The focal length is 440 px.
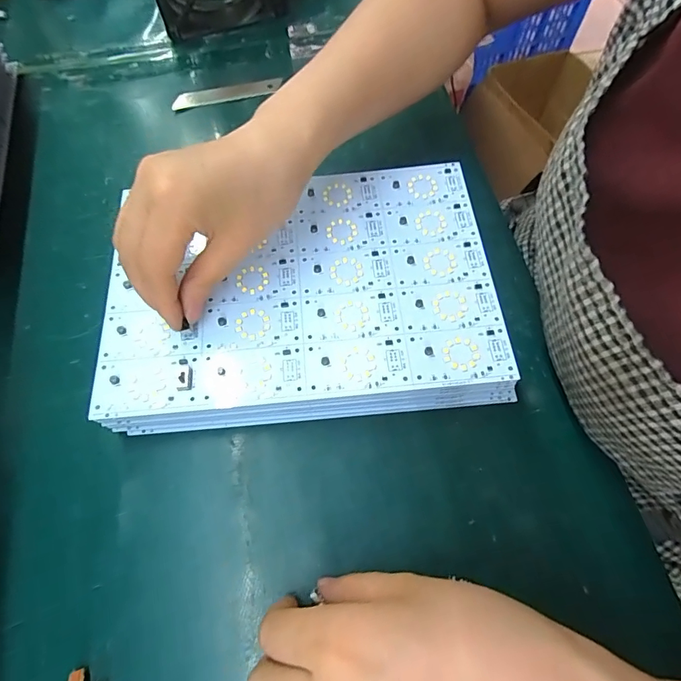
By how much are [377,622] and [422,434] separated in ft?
0.386

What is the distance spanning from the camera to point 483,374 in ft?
0.811

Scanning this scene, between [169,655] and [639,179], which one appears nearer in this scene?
[639,179]

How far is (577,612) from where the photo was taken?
0.221m

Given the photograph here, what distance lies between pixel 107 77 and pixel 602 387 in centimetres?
47.6

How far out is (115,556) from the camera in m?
0.240

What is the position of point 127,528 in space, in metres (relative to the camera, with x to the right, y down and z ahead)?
(-0.120, 0.106, 0.246)

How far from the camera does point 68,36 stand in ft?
1.418

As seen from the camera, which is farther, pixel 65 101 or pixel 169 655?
pixel 65 101

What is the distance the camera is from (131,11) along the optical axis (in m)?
0.450

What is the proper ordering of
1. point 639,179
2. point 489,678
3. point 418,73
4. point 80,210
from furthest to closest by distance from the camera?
point 80,210, point 418,73, point 639,179, point 489,678

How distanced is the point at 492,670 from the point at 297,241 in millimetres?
241

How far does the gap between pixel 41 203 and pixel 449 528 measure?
38.5 centimetres

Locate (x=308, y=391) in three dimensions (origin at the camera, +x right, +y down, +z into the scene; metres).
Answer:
(-0.018, 0.029, 0.246)

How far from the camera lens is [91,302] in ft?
1.012

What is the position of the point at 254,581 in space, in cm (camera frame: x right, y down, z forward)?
(-4.6, 12.8, 23.2)

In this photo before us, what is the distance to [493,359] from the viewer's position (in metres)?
0.251

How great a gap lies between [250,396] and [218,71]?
329 millimetres

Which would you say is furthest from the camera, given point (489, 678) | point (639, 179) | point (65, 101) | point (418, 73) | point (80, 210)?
point (65, 101)

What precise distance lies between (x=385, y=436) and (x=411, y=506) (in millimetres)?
43

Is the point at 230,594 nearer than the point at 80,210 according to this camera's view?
Yes

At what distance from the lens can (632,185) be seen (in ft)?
0.593

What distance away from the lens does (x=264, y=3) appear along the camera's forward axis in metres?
0.430
